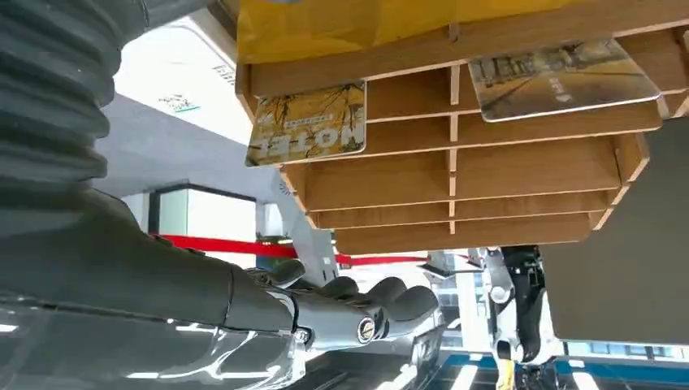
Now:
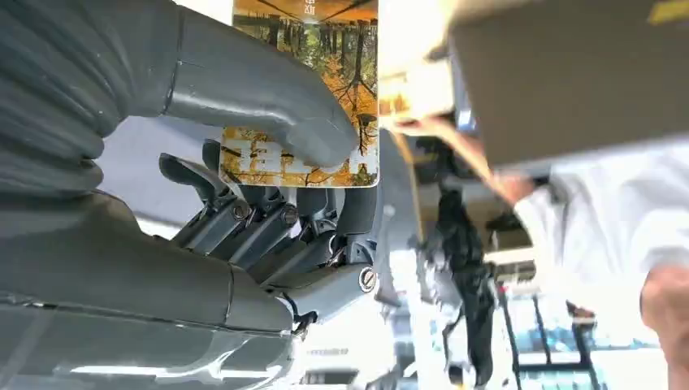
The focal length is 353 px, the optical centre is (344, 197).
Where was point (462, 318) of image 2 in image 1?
[512, 300]
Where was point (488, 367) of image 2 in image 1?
[536, 345]
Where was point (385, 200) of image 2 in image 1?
hidden
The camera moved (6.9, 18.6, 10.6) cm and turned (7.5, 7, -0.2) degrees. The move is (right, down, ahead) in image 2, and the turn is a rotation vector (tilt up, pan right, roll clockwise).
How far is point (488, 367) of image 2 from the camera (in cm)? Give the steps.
Same point in image 1: (536, 345)
Lens distortion: small
Without the rotation = (536, 345) rotated by (-7.5, -7, 0.2) degrees = (493, 393)
Parallax in y = 393 - 367 = 26 px
Pixels from centre = 393 - 197 = 196 px
Depth = (focal length * move down - pixels from centre * move ahead) / parallax = (353 * 18.6 - 196 * 10.6) / 26 = (6565.8 - 2077.6) / 26 = 4488.2 / 26 = 172.6 cm
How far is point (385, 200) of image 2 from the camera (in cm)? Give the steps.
Same point in image 1: hidden, so can't triangulate
Depth ≈ 365.2 cm
